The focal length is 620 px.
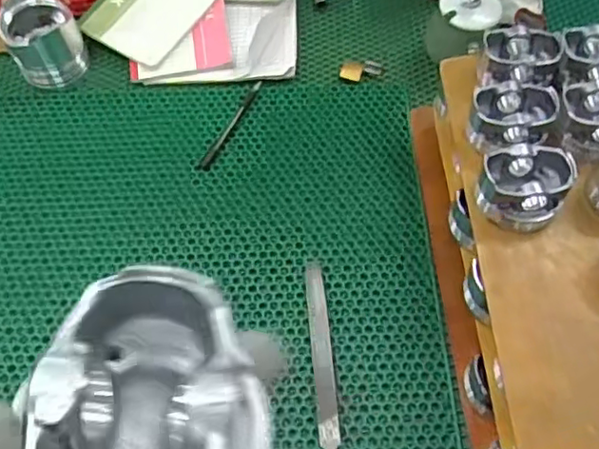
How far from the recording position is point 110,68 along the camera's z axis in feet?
2.76

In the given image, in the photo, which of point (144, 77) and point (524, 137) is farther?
point (144, 77)

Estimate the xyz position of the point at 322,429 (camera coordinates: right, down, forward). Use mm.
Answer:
(22, 197, 595)

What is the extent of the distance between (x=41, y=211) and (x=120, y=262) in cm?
13.0

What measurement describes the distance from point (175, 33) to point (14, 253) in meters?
0.36

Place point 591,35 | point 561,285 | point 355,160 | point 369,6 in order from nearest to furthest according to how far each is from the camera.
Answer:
1. point 561,285
2. point 591,35
3. point 355,160
4. point 369,6

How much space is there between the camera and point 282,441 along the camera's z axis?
59.5 cm

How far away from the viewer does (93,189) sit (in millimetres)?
756

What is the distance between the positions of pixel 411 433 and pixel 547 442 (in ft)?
0.48

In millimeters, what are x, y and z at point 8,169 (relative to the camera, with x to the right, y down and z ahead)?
(-363, -68, 772)

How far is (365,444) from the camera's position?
594 millimetres

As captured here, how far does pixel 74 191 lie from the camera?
75.6cm

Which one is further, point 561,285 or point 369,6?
point 369,6

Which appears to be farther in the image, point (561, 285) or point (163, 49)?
point (163, 49)

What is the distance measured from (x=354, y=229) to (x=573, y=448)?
32.3 cm

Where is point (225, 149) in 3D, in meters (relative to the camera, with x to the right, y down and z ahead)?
(-0.092, -0.093, 0.774)

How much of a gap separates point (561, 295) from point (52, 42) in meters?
0.66

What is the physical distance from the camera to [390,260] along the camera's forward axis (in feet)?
2.27

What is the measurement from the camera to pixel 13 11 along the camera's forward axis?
77.8 centimetres

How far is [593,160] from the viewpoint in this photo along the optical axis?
0.60m

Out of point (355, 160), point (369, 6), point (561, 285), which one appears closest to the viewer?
point (561, 285)

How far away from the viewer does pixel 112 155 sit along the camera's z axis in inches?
30.59

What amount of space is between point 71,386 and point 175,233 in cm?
54.3
